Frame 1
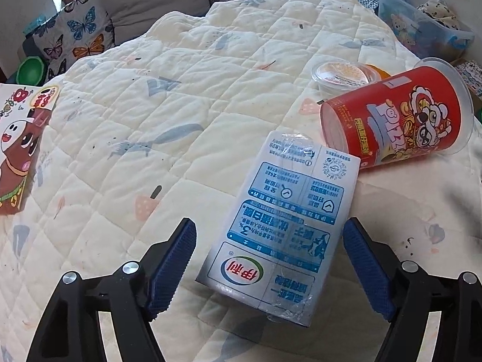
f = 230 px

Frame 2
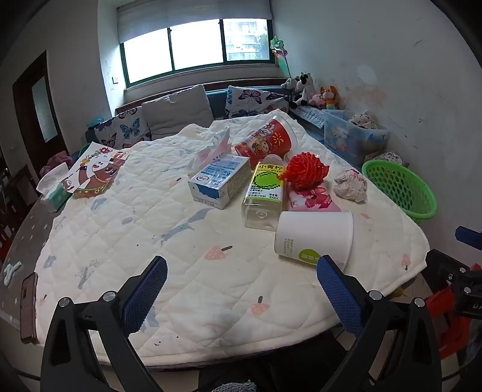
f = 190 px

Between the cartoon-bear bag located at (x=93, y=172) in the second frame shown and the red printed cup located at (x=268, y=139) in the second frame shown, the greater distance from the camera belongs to the cartoon-bear bag.
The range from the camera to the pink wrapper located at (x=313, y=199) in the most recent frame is 25.4cm.
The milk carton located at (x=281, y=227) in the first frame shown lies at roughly 11.9cm from the camera.
